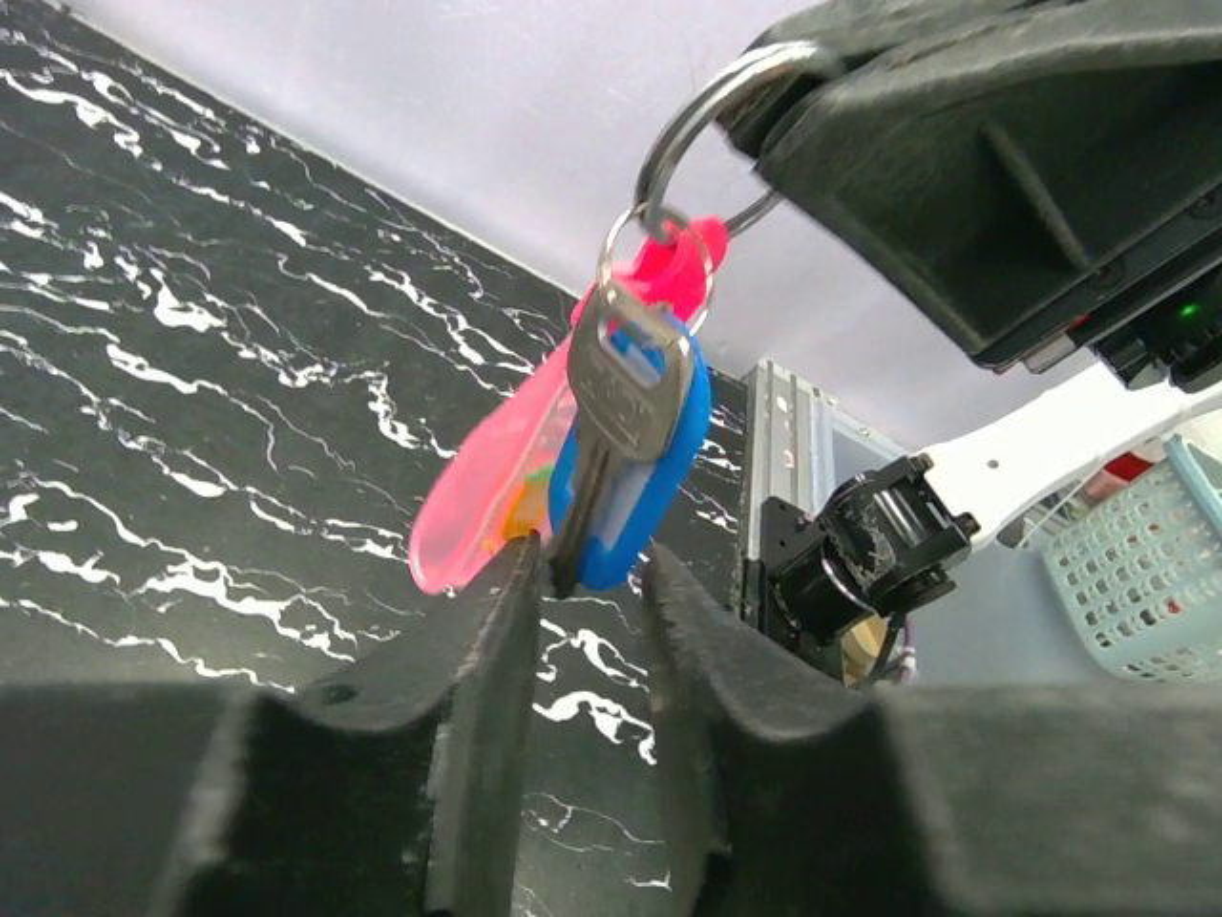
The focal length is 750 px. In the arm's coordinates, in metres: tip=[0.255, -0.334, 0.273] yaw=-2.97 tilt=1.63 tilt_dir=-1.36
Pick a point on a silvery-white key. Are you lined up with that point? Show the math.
Silvery-white key: at (631, 400)
Spot straight below the gripper: (307, 880)
Gap right in the image ~ -0.020 m, after correcting for the viewing angle (in raw pixels, the point is right of the landing spot)
Gap up in the image ~ -0.015 m, after correcting for the viewing angle (in raw pixels, the point is above the landing spot)
Image right, in the arm's axes = (cos(yaw), sin(yaw)) = (cos(-2.97), sin(-2.97)) = (-0.985, -0.171)
Image up, in the arm's axes = (-sin(yaw), cos(yaw)) = (0.171, -0.985)
Move = gap right * image right + gap up * image up = -0.020 * (-0.985, -0.171) + (-0.015) * (0.171, -0.985) = (0.017, 0.018) m
Goal = tip + move = (0.255, -0.334) + (0.017, 0.018) = (0.272, -0.316) m
Length of the move = sqrt(0.017**2 + 0.018**2) = 0.025 m
Lined up (within 0.02 m)? 0.025 >= 0.02, so no
